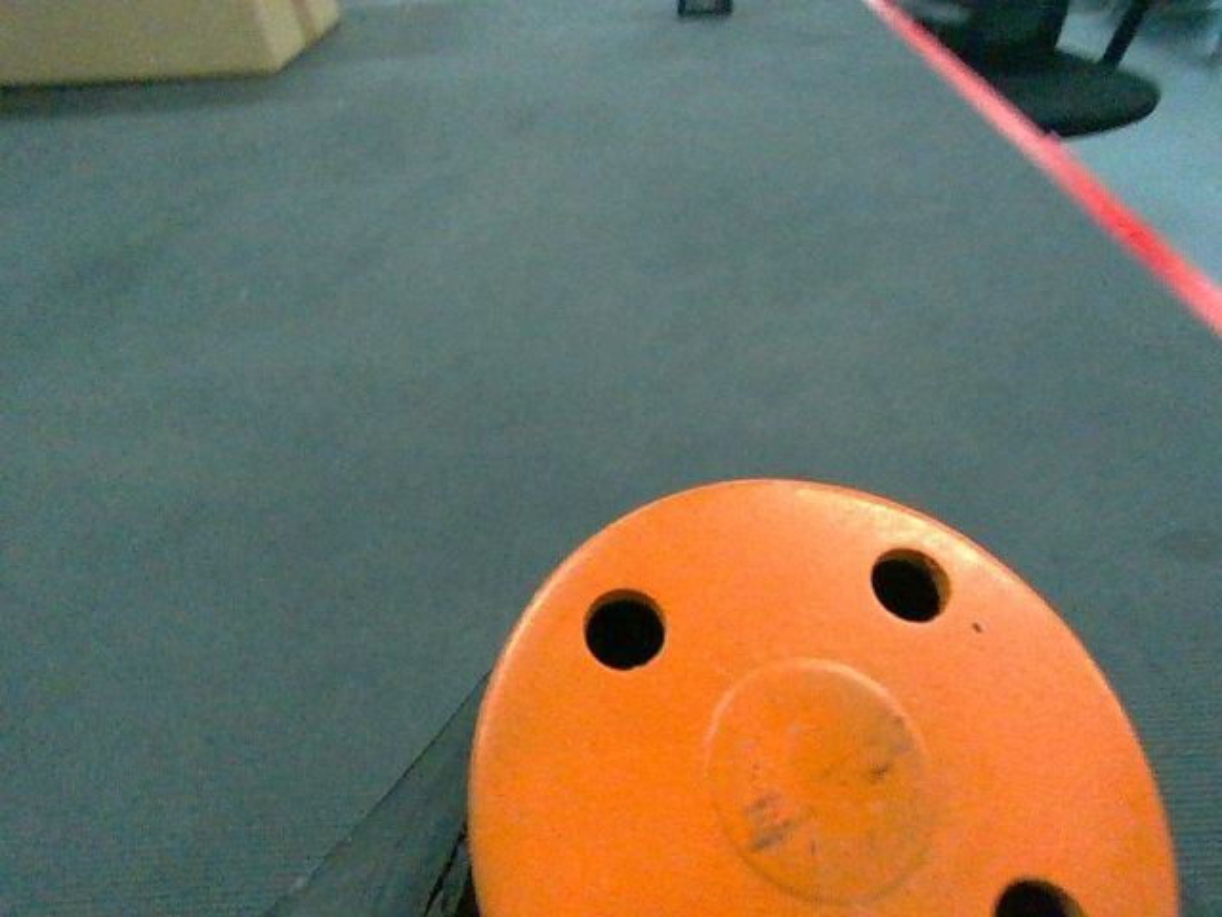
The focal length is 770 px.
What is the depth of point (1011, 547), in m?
0.336
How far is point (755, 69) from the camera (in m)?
0.863
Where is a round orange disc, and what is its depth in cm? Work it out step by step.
Location: (778, 702)
Edge pixels: (485, 699), (1116, 699)
Apparent span = 1116 − 485 = 631 px
True span ≈ 5.8 cm
Distance from the camera = focal length × true span / apparent span = 770 × 5.8 / 631 = 7.1 cm
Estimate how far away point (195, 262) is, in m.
0.588
